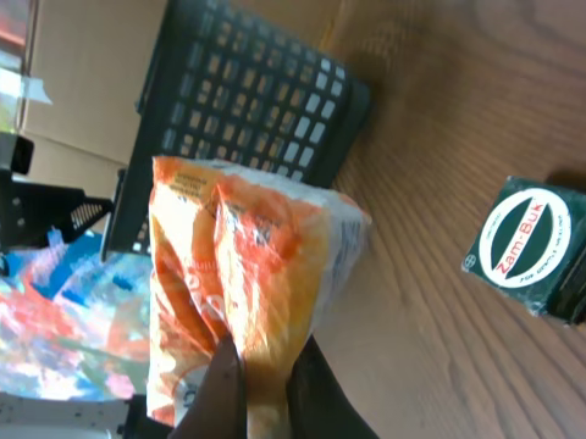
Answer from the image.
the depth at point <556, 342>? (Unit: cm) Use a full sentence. Relative to the camera, point <556, 342> sits at a depth of 21.6 cm.
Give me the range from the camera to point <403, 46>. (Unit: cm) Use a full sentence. The range from the camera to point <403, 46> is 49.9 cm.
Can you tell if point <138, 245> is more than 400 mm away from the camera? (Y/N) Y
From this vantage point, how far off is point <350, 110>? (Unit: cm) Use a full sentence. In camera coordinates, point <350, 110> has a depth of 53.2 cm.
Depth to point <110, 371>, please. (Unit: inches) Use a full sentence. Seen from the camera, point <110, 371> lies at a depth of 49.0 in.
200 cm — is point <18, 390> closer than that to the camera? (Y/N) Y
